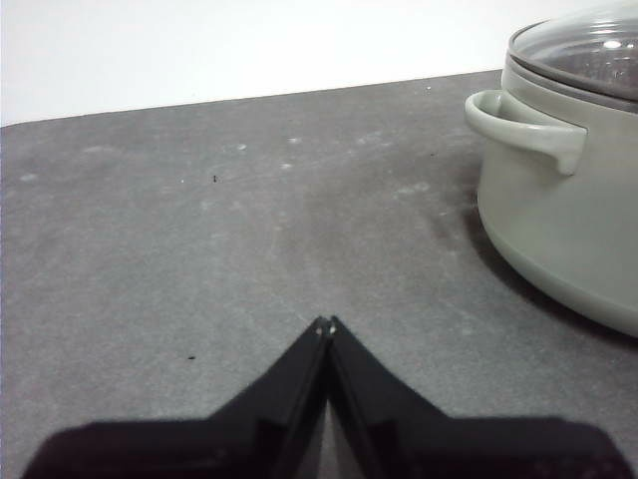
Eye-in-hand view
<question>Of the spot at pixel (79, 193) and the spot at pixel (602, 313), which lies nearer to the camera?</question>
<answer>The spot at pixel (602, 313).</answer>
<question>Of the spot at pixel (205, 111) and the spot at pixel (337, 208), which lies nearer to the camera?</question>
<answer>The spot at pixel (337, 208).</answer>
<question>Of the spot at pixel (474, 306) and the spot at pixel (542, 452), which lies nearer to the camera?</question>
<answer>The spot at pixel (542, 452).</answer>
